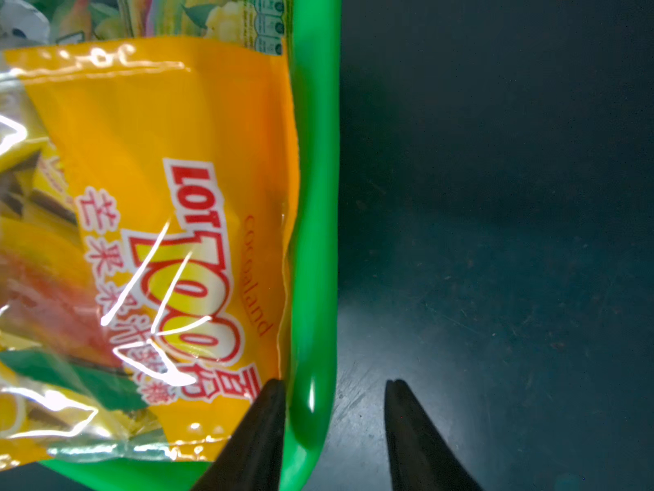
yellow-orange bag pixel	(166, 127)
farther from lens, the spot at pixel (186, 94) or the spot at pixel (552, 78)	The spot at pixel (552, 78).
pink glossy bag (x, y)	Not in view.
